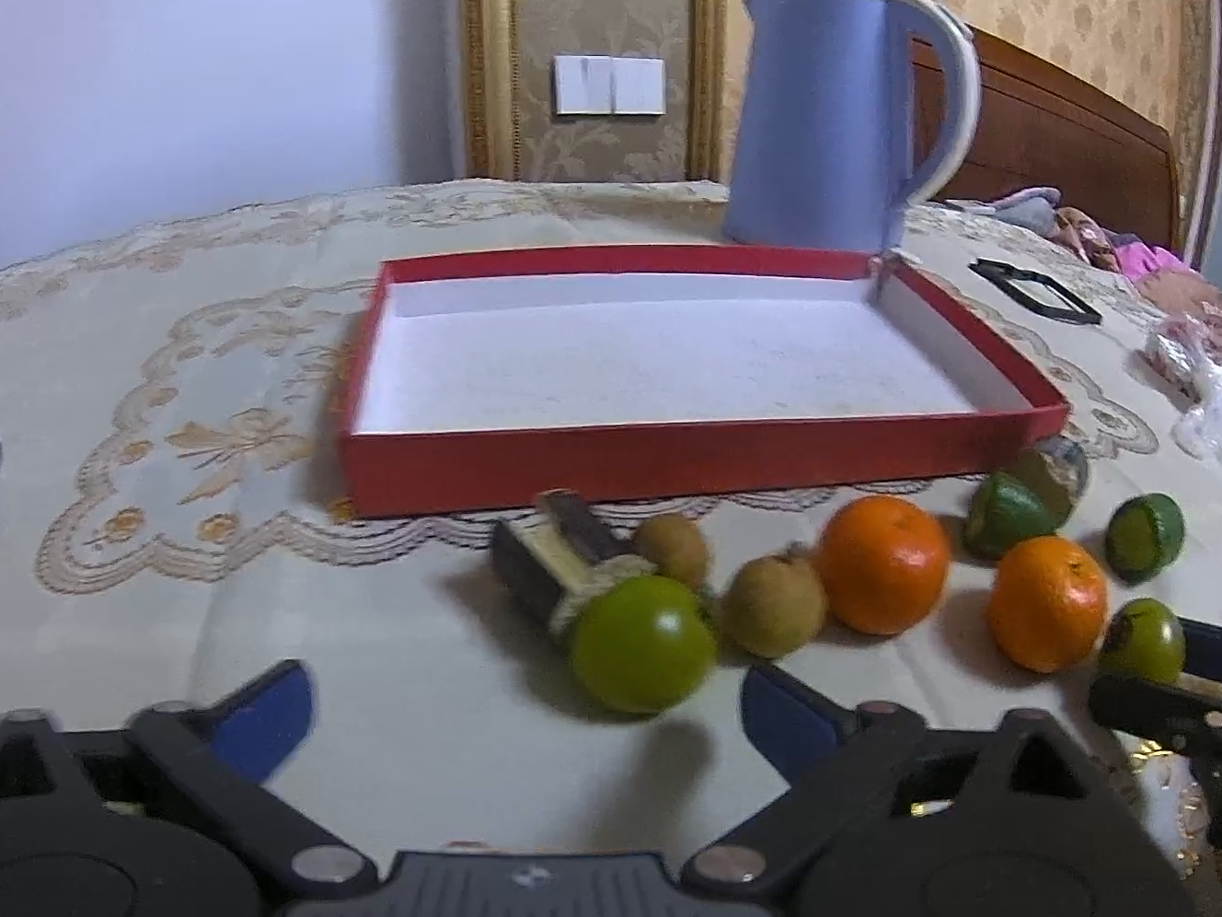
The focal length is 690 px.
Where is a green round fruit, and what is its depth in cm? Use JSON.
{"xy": [641, 644], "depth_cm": 15.9}
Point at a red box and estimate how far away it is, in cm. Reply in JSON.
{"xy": [697, 460], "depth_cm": 23.2}
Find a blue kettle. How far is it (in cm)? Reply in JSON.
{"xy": [835, 116], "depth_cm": 40.6}
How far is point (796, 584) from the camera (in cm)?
17.7
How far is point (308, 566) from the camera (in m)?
0.217
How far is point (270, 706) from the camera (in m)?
0.115
